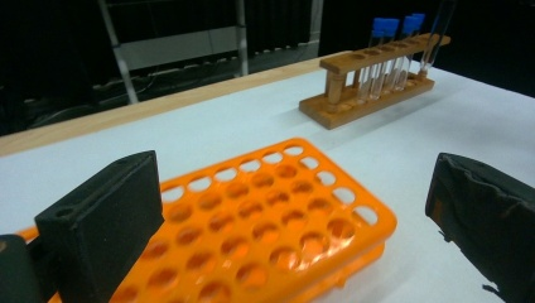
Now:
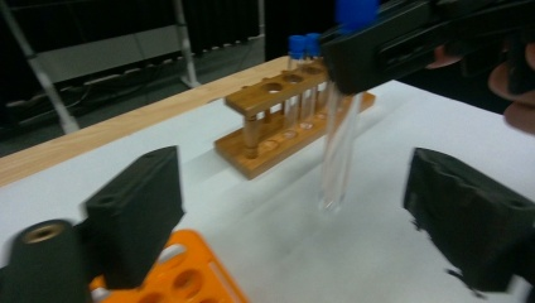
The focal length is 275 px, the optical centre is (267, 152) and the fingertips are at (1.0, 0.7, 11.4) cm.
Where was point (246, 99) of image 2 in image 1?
[338, 62]
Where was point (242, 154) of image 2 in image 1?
[324, 110]
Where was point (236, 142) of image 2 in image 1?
[318, 102]
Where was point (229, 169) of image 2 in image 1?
[311, 122]
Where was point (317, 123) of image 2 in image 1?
[383, 96]
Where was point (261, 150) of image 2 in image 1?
[339, 109]
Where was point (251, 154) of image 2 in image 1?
[332, 110]
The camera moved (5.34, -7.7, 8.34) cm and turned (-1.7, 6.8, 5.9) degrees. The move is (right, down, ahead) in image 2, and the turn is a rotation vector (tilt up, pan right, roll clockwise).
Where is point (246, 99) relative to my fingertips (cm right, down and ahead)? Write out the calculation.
In image 1: (338, 62)
Lens distortion: small
With the camera's turn undone = (338, 62) rotated by (1.7, -6.8, -5.9) degrees = (295, 50)
Disparity in x = 295 - 246 = 49 px
Pixels from centre = 295 - 267 = 28 px
Depth = (focal length · move right - pixels from centre · move ahead) / disparity = (275 · 5.34 - 28 · 8.34) / 49 = (1468.5 - 233.52) / 49 = 1234.98 / 49 = 25.2 cm
Right of the camera = (x - centre x) · depth / focal length = (246 - 267) · 25.2 / 275 = -1.9 cm
Down from the camera = (y - centre y) · depth / focal length = (99 - 152) · 25.2 / 275 = -4.9 cm
Offset = (right, down, depth) - fingertips = (-1.9, -4.9, 25.2) - (1.0, 0.7, 11.4) = (-2.9, -5.6, 13.8) cm
Between the fingers? no
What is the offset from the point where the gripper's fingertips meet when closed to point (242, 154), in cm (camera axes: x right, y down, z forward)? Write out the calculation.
In image 1: (324, 110)
Lens distortion: small
With the camera's turn undone = (324, 110) rotated by (1.7, -6.8, -5.9) degrees = (286, 98)
Disparity in y = 98 - 154 = -56 px
Pixels from centre = 98 - 152 = -54 px
Depth = (focal length · move down - pixels from centre · move ahead) / disparity = (275 · (-7.7) - (-54) · 8.34) / (-56) = (-2117.5 - (-450.36)) / (-56) = -1667.14 / (-56) = 29.8 cm
Right of the camera = (x - centre x) · depth / focal length = (242 - 267) · 29.8 / 275 = -2.7 cm
Down from the camera = (y - centre y) · depth / focal length = (154 - 152) · 29.8 / 275 = 0.2 cm
Offset = (right, down, depth) - fingertips = (-2.7, 0.2, 29.8) - (1.0, 0.7, 11.4) = (-3.7, -0.5, 18.4) cm
Between the fingers? no
